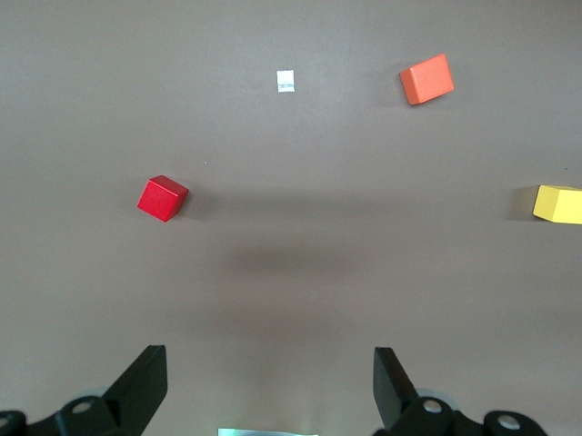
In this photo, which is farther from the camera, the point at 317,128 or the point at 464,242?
the point at 464,242

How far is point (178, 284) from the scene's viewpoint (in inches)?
23.63

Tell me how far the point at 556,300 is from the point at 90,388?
0.86 meters

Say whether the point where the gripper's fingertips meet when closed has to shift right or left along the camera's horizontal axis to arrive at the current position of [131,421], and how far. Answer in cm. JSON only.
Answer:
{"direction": "left", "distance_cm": 4.5}

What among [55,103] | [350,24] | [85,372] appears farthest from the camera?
[85,372]

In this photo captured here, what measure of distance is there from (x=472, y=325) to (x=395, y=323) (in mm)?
137

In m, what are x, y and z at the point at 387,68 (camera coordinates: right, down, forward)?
(0.134, -0.219, 0.501)

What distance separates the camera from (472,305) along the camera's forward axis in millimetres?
605

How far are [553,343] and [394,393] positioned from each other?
0.69 meters

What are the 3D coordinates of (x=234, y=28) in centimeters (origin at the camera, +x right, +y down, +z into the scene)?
(-8.3, -27.0, 48.7)

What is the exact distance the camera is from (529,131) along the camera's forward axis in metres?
0.52

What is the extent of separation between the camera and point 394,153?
53.5cm

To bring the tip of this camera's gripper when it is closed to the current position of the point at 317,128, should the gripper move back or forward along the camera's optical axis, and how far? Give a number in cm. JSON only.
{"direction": "forward", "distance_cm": 36.1}

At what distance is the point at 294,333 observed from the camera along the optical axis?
24.56 inches

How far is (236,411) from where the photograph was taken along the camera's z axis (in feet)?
2.22

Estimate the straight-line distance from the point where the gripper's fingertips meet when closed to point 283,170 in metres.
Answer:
0.41

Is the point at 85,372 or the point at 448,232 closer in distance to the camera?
the point at 448,232

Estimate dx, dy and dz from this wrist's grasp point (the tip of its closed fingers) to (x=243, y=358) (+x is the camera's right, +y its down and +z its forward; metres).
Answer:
(-0.082, 0.186, 0.475)

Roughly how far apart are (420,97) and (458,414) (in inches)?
17.82

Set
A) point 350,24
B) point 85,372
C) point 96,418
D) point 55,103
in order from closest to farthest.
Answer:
point 96,418
point 350,24
point 55,103
point 85,372

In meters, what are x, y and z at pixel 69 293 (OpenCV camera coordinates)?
(-0.389, 0.125, 0.606)

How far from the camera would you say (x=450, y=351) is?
0.63 metres

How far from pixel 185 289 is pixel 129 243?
0.12m

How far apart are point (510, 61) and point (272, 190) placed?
0.39 m

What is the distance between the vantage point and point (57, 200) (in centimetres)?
56.0

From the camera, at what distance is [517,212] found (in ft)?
1.83
